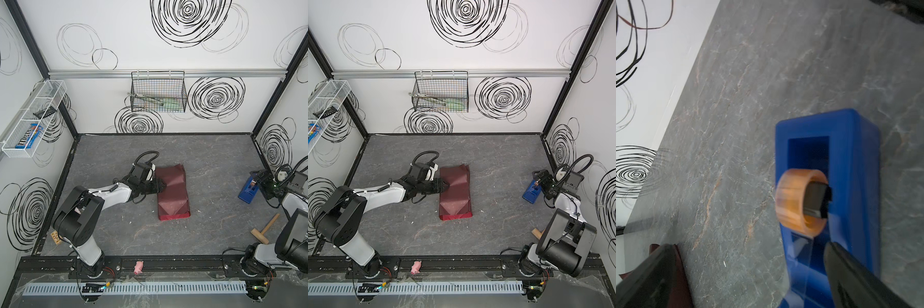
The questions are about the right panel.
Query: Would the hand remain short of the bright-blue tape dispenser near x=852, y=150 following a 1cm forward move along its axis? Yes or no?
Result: yes
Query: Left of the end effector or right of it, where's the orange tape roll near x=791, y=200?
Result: right
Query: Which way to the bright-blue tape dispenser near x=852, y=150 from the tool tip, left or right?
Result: right
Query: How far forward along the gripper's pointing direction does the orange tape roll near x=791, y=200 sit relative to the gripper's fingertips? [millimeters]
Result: roughly 24mm
